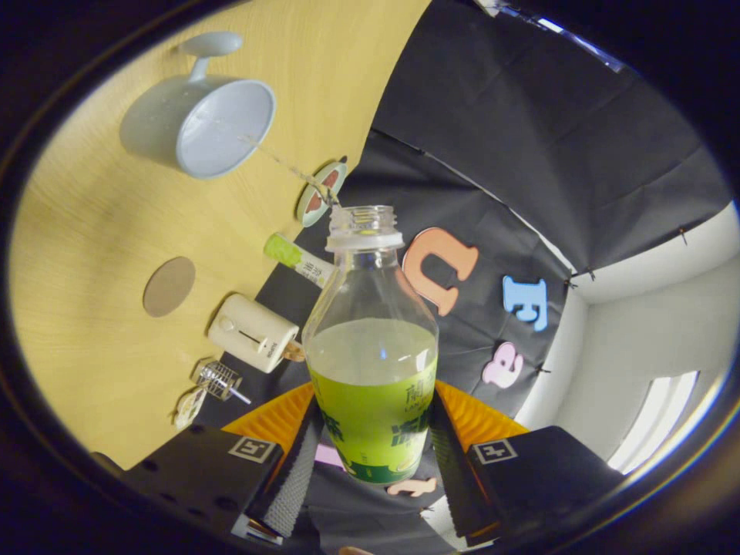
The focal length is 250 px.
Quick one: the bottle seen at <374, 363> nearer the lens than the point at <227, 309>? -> Yep.
